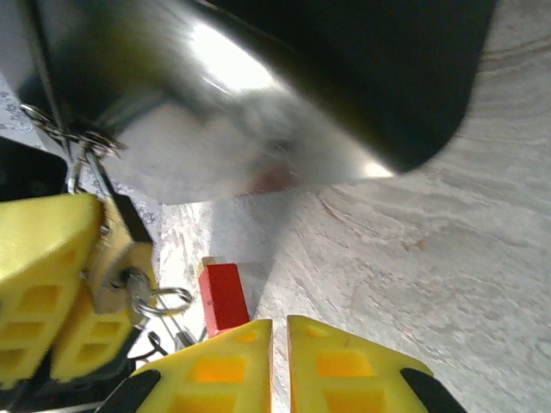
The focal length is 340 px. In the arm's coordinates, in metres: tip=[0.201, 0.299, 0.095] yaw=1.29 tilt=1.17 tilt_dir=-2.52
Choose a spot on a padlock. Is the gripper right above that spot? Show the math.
Padlock: pixel (116, 265)
Going straight down, the gripper lands at: (455, 310)
Error right in the picture: about -0.020 m
Error up in the picture: about 0.018 m
Picture right, in the arm's axes = (cos(yaw), sin(yaw)) = (cos(1.29), sin(1.29)) = (0.277, 0.961)
Picture up, in the arm's axes = (-sin(yaw), cos(yaw)) = (-0.961, 0.277)
Move = error right * picture right + error up * picture up = -0.020 * (0.277, 0.961) + 0.018 * (-0.961, 0.277) = (-0.023, -0.014) m
Goal = tip + move = (0.201, 0.299) + (-0.023, -0.014) = (0.178, 0.285) m
Distance to move = sqrt((-0.023)^2 + (-0.014)^2) = 0.027 m
Lined up (within 0.02 m)? 0.027 >= 0.02, so no
